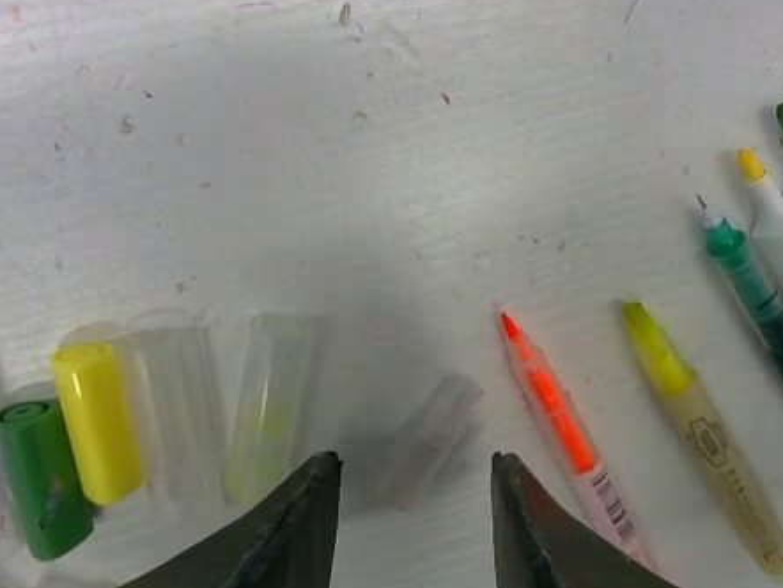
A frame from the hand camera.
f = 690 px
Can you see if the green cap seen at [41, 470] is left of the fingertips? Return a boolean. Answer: True
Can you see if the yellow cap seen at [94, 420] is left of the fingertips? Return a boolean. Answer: True
